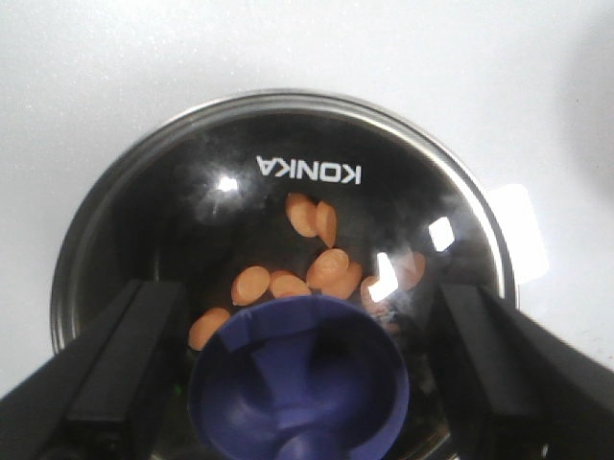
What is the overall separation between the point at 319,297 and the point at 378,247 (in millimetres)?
126

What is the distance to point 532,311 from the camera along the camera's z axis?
0.914 ft

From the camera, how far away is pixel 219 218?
0.818ft

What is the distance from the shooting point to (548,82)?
26.1 cm

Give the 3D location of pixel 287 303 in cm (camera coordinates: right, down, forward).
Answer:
(-0.6, 2.6, 12.8)

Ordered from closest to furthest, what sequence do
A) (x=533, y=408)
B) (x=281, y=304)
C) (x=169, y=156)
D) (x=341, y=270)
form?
(x=533, y=408) < (x=281, y=304) < (x=169, y=156) < (x=341, y=270)

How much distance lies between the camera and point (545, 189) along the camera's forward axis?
269 mm

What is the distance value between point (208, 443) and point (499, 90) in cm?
22.6

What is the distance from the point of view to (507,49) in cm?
25.7

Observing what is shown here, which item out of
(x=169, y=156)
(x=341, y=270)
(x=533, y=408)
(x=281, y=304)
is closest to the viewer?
(x=533, y=408)

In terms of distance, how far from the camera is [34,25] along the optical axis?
242mm

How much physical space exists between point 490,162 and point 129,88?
0.200m

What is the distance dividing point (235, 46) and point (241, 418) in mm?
187

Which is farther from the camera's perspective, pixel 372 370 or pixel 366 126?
pixel 366 126

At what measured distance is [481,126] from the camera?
262 millimetres

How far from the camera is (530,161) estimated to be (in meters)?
0.266

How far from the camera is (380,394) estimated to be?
131 mm

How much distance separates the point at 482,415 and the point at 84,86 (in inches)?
9.57

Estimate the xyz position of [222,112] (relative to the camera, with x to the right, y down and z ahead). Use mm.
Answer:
(-31, -35, 171)

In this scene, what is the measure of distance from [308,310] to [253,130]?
7.8 cm

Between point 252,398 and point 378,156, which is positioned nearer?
point 252,398

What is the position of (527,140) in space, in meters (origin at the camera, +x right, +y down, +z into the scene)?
(0.122, -0.038, 0.264)

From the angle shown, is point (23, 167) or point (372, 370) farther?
point (23, 167)
